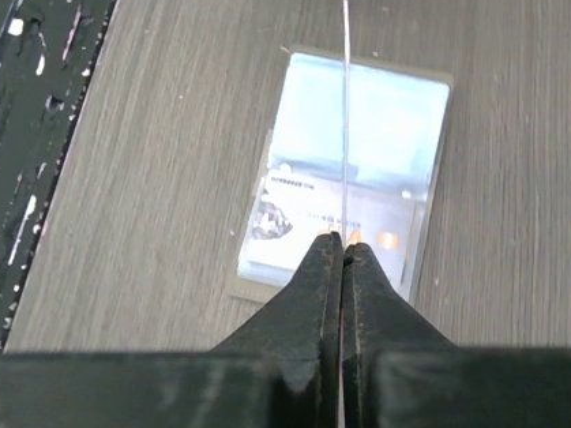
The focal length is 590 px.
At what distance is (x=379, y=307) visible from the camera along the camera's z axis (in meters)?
0.099

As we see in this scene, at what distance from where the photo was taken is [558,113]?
1.145ft

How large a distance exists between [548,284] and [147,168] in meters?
0.242

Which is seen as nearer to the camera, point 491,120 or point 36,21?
point 491,120

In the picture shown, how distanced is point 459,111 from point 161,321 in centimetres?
21.4

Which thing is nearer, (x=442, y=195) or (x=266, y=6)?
(x=442, y=195)

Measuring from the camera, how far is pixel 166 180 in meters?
0.356

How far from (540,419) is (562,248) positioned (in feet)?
1.083

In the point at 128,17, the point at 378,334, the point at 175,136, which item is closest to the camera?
the point at 378,334

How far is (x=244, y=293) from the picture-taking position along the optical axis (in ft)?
1.087

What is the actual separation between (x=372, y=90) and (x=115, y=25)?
0.173 metres

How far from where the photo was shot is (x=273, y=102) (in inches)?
14.37

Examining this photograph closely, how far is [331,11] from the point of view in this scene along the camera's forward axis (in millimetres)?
380

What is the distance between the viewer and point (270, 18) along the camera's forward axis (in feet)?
1.251

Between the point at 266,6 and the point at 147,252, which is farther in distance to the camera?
the point at 266,6

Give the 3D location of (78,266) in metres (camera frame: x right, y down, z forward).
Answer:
(-0.114, 0.029, 0.347)

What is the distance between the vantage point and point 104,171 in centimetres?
36.1

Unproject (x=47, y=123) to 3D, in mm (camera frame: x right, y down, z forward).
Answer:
(-143, -55, 372)

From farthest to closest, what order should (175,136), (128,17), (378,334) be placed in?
(128,17) → (175,136) → (378,334)

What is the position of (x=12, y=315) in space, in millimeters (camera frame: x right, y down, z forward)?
(-147, 55, 342)

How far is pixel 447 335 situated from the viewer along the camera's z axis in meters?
0.320

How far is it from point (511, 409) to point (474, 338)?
306 millimetres

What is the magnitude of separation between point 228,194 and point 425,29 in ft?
0.545
